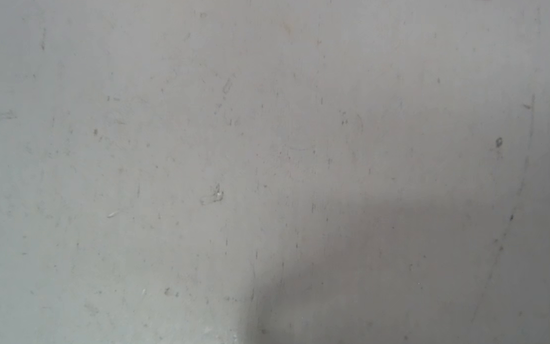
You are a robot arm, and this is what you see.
How much distance separates the camera from the point at (303, 12) (mm)? That's 123 mm.
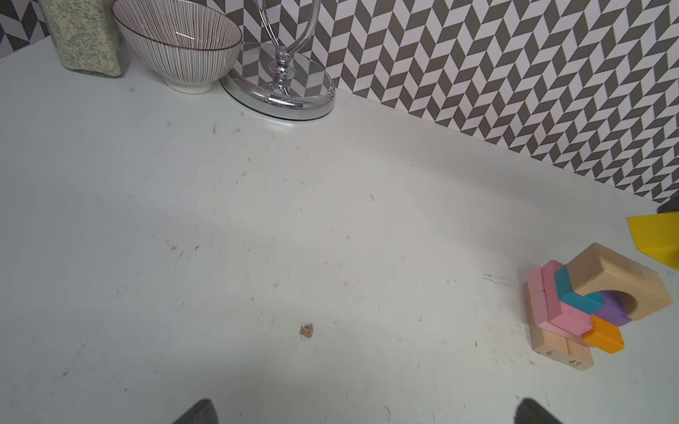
How much distance separates the camera from the point at (306, 236) (mm)? That's 270 mm.
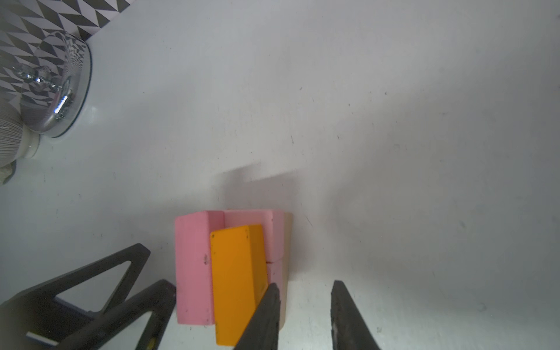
How much distance separates the camera from the point at (416, 133) (mm)? That's 119 mm.
